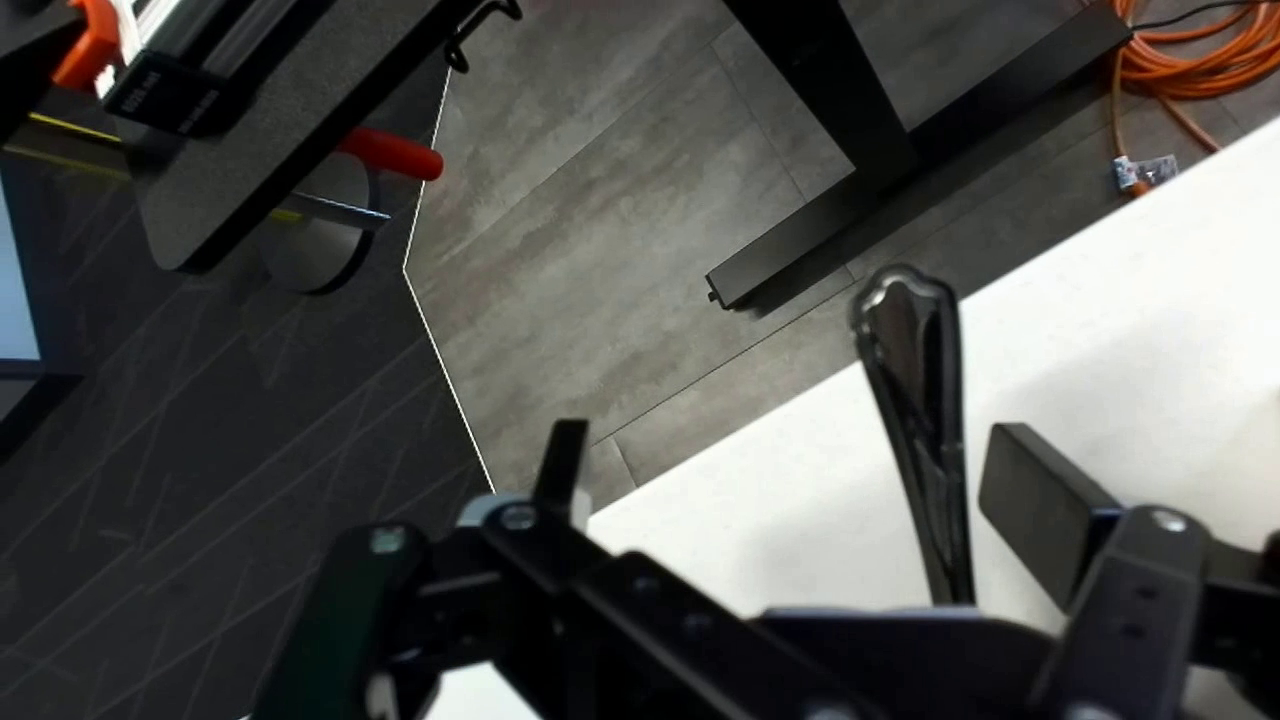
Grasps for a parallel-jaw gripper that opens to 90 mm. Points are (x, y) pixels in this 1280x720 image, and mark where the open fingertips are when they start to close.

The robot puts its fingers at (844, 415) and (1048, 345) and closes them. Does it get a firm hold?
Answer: Yes

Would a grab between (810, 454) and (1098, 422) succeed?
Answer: Yes

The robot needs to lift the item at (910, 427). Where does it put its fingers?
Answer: [[853, 449], [1052, 402]]

